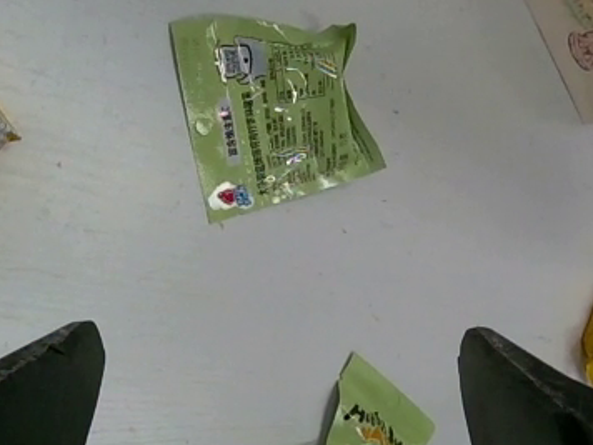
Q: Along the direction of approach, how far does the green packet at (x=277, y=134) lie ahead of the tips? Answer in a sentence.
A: In the pointing direction, the distance still to close between the jaws and the green packet at (x=277, y=134) is 17.2 cm.
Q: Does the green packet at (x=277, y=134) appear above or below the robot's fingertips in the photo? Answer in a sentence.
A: In the photo, the green packet at (x=277, y=134) is above the robot's fingertips.
